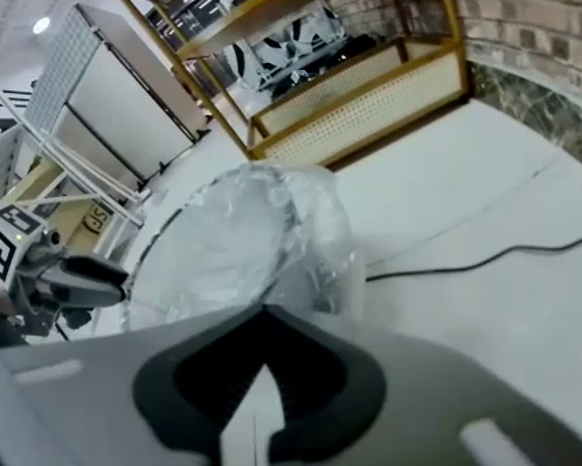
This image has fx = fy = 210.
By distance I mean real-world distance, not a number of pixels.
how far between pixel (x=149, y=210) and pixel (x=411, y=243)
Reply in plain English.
Just about 1.457 m.
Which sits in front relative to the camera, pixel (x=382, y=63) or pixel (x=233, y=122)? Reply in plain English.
Closer: pixel (x=382, y=63)
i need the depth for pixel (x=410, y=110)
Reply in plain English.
Approximately 0.448 m.
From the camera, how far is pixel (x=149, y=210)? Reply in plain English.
I'd say 1.209 m.
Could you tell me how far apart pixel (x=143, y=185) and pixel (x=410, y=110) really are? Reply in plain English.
About 2.606 m, straight-line.
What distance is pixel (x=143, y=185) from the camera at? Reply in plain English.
It's about 2.034 m away.
